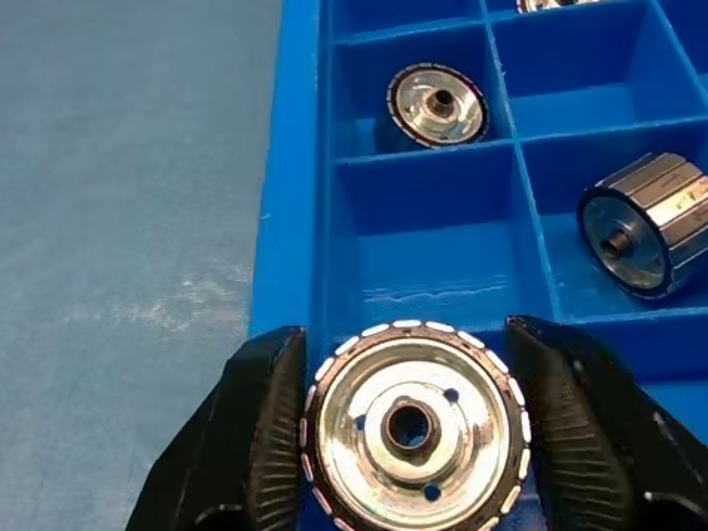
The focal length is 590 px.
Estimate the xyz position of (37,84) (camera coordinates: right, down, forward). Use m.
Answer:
(-0.144, -0.083, 0.261)

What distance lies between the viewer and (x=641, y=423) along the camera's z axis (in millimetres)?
70

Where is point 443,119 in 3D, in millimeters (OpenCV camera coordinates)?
(25, -41, 165)

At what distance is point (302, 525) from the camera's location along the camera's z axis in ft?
0.315

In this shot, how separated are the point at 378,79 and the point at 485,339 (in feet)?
0.301

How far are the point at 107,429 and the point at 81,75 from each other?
0.573ft

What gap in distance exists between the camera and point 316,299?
0.377 ft

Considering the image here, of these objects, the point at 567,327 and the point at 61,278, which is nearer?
the point at 567,327

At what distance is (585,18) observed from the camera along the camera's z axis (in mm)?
167

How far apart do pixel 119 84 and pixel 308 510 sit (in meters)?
0.221

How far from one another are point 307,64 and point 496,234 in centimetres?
6.9

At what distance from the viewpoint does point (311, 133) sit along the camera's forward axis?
135mm

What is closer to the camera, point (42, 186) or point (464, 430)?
point (464, 430)

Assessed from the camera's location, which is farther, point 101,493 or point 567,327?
point 101,493

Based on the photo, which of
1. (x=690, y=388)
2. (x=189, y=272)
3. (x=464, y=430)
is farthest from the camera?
(x=189, y=272)

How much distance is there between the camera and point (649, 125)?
14.1 centimetres

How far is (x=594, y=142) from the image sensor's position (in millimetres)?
145

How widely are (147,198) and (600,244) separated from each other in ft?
0.501

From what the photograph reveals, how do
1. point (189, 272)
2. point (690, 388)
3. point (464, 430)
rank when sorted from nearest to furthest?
point (464, 430), point (690, 388), point (189, 272)

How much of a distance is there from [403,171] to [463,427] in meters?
0.076

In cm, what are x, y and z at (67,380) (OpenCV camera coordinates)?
(-8.6, 3.4, 17.4)

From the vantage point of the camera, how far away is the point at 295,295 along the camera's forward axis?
111 mm

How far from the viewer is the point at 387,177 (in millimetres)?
153
